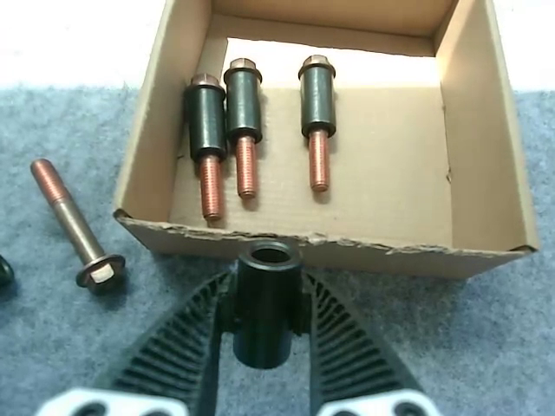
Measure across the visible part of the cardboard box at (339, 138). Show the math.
Actual span ≈ 15.3 cm
Endpoints: (130, 138), (519, 138)
Span in the image = 519 - 130 = 389 px
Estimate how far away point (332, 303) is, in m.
0.110
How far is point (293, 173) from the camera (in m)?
0.202
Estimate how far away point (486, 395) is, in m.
0.170
